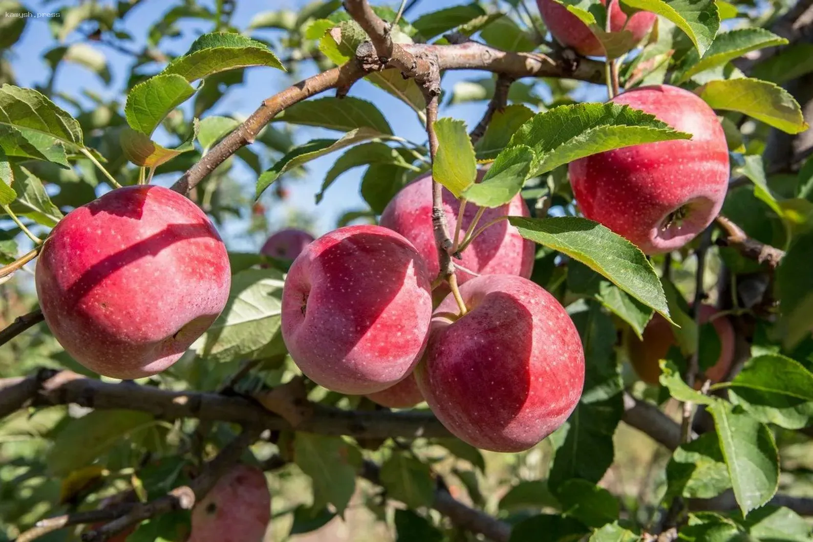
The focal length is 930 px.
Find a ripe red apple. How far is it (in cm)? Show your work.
Location: (132, 279)
Endpoints: (62, 344), (205, 214)
Apparent size = sqrt((205 - 62)^2 + (344 - 214)^2) = 193 px
Real size ≈ 7.6 cm
Distance = focal length * real size / apparent size = 930 * 7.6 / 193 = 36.6 cm
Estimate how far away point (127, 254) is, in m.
0.363
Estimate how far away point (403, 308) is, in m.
0.378
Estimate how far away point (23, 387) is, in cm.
49.5
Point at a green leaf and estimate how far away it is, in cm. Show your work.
Location: (587, 132)
Endpoints: (511, 142), (689, 135)
Apparent size = sqrt((689 - 511)^2 + (142 - 135)^2) = 178 px
Real size ≈ 6.5 cm
Distance = focal length * real size / apparent size = 930 * 6.5 / 178 = 34.0 cm
